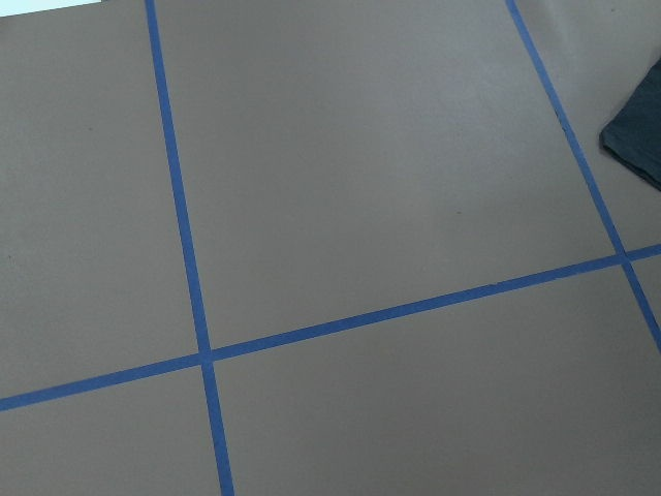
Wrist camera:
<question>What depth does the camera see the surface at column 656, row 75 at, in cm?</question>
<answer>roughly 53.3 cm</answer>
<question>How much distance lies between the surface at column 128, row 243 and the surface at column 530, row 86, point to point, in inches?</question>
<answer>roughly 17.4 in</answer>
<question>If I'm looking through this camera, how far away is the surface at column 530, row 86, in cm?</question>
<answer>roughly 51.9 cm</answer>
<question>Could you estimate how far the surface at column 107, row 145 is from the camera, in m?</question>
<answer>roughly 0.469 m</answer>
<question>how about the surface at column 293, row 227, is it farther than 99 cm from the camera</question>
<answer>no</answer>
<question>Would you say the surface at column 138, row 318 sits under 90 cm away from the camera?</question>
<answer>yes</answer>
